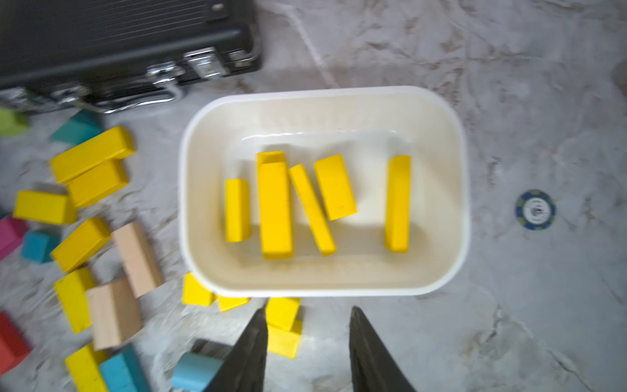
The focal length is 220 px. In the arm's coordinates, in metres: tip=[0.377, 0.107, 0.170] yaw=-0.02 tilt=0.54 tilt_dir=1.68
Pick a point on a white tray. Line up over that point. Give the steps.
White tray: at (322, 286)
Spot straight below the gripper: (320, 254)
Gap right in the image: about 0.004 m
Gap up in the image: about -0.015 m
Image right, in the arm's axes = (cos(yaw), sin(yaw)) = (cos(-0.02), sin(-0.02)) = (1.000, -0.020)
Image up, in the arm's axes = (-sin(yaw), cos(yaw)) = (0.020, 1.000)
Move = gap right * image right + gap up * image up = 0.004 * (1.000, -0.020) + (-0.015) * (0.020, 1.000) = (0.004, -0.015) m
Target = tip + move = (0.377, 0.107) + (0.004, -0.015) = (0.381, 0.092) m
Distance to move = sqrt(0.004^2 + (-0.015)^2) = 0.016 m
Lined up before moving (within 0.02 m)? 0.016 < 0.02, so yes
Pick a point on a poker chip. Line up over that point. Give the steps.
Poker chip: at (536, 210)
Spot straight below the gripper: (320, 254)
Gap right in the image: about 0.231 m
Gap up in the image: about 0.049 m
Image right, in the arm's axes = (cos(yaw), sin(yaw)) = (cos(-0.02), sin(-0.02)) = (1.000, -0.020)
Image up, in the arm's axes = (-sin(yaw), cos(yaw)) = (0.020, 1.000)
Move = gap right * image right + gap up * image up = 0.231 * (1.000, -0.020) + 0.049 * (0.020, 1.000) = (0.232, 0.044) m
Target = tip + move = (0.377, 0.107) + (0.232, 0.044) = (0.609, 0.151) m
Distance to move = sqrt(0.232^2 + 0.044^2) = 0.236 m
Lined up before moving (within 0.02 m)? 0.236 >= 0.02, so no
